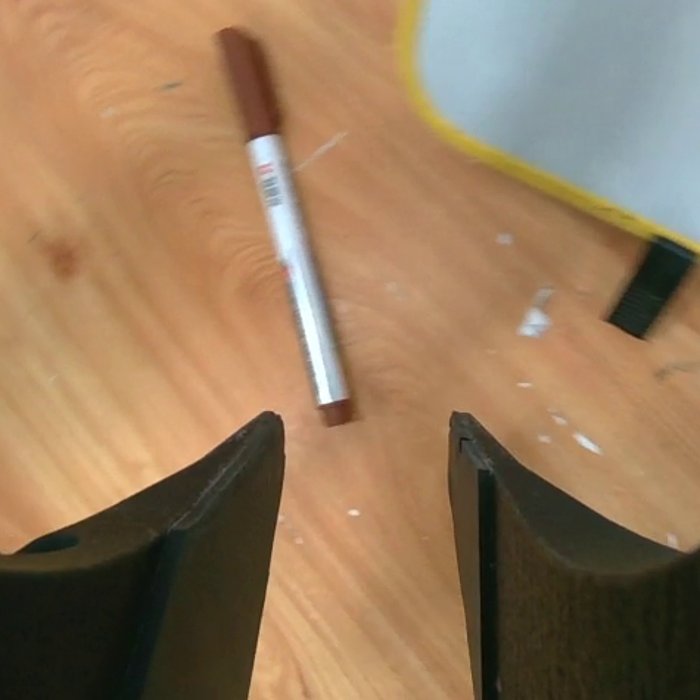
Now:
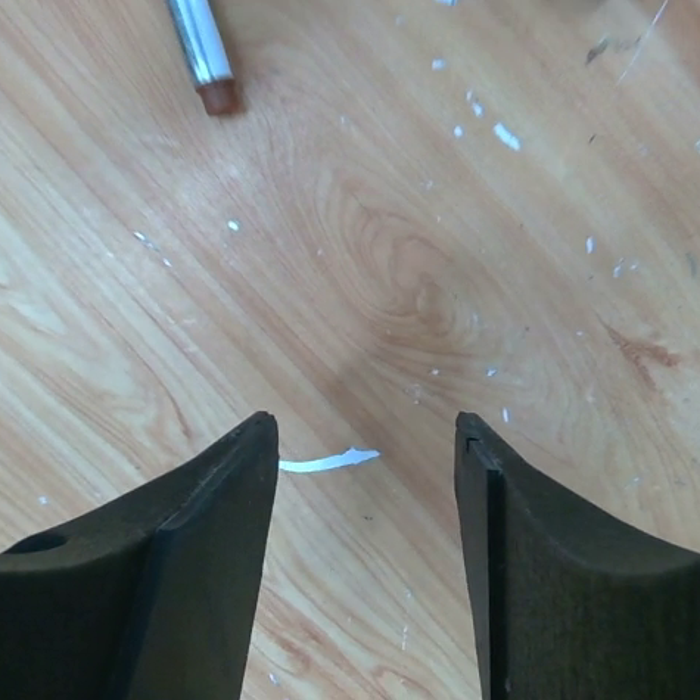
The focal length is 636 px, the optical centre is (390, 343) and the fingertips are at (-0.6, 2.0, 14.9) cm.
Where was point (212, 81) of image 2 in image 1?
[331, 402]
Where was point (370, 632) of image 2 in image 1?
out of view
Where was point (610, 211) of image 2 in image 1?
[689, 508]
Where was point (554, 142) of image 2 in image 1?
[630, 447]
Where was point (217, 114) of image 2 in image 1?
[336, 426]
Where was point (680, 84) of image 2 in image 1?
out of view
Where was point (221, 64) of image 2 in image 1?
[341, 389]
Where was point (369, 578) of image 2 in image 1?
out of view
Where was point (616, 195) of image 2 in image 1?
[691, 492]
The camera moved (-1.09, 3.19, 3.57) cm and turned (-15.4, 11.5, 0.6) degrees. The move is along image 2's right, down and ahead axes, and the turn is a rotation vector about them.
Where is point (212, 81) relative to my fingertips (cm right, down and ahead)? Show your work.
Same point in image 1: (331, 402)
Lens distortion: small
With the camera's turn undone = (331, 402) rotated by (15.4, -11.5, -0.6) degrees = (195, 229)
Disparity in y = 229 - 81 = 148 px
Pixels from centre = 229 - 343 = -114 px
Depth = (focal length * move down - pixels from centre * move ahead) / disparity = (636 * 3.19 - (-114) * 3.57) / 148 = (2028.84 - (-406.98)) / 148 = 2435.82 / 148 = 16.5 cm
Right of the camera = (x - centre x) * depth / focal length = (212 - 390) * 16.5 / 636 = -4.6 cm
Down from the camera = (y - centre y) * depth / focal length = (81 - 343) * 16.5 / 636 = -6.8 cm
Offset = (right, down, depth) - fingertips = (-4.6, -6.8, 16.5) - (-0.6, 2.0, 14.9) = (-4.0, -8.8, 1.6) cm
Would closing now pinch that exact spot? no
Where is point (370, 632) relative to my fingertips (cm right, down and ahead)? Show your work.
Same point in image 1: out of view, so can't triangulate
Depth by eye: about 20.3 cm
Right of the camera = (x - centre x) * depth / focal length = (370 - 390) * 20.3 / 636 = -0.6 cm
Down from the camera = (y - centre y) * depth / focal length = (632 - 343) * 20.3 / 636 = 9.2 cm
Offset = (right, down, depth) - fingertips = (-0.6, 9.2, 20.3) - (-0.6, 2.0, 14.9) = (0.0, 7.2, 5.4) cm
Would closing now pinch that exact spot? no
